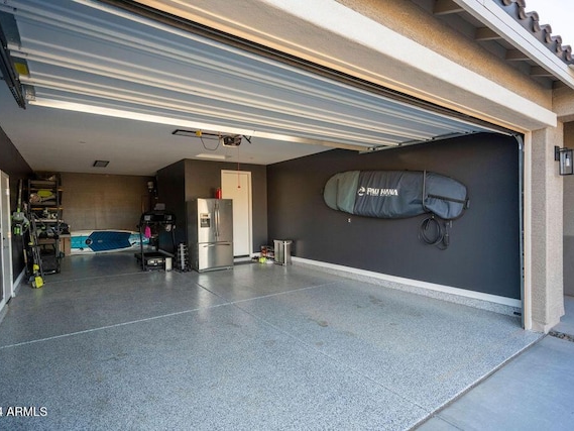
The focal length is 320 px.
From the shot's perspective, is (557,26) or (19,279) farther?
(19,279)

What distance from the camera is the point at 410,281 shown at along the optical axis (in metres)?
5.09

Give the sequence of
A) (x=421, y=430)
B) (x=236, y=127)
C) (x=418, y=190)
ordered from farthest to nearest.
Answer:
(x=418, y=190) → (x=236, y=127) → (x=421, y=430)

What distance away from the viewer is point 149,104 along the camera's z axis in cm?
310

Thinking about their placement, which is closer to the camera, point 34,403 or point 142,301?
point 34,403

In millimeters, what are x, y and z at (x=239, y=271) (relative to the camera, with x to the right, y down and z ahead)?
(-1024, 1206, 7011)

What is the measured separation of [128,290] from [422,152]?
526cm

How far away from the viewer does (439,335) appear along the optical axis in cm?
337

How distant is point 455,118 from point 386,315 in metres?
2.43

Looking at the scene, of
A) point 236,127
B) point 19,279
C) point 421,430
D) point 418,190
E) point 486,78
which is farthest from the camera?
point 19,279

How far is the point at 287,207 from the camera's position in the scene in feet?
25.7

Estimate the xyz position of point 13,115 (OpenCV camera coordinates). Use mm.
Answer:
(-3364, -1231, 4051)

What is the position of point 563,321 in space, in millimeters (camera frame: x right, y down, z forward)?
(3218, 1232, 3649)

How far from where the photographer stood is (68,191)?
1009 cm

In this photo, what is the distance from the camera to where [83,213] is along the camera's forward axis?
10.3m

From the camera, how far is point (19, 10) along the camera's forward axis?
1.70m

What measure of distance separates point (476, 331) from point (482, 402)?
1369 millimetres

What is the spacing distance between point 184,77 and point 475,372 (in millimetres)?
3356

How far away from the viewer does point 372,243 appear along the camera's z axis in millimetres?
5663

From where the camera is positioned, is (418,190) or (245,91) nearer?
(245,91)

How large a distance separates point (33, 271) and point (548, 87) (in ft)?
26.7

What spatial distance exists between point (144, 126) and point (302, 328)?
3383 mm

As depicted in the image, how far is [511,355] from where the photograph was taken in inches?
115
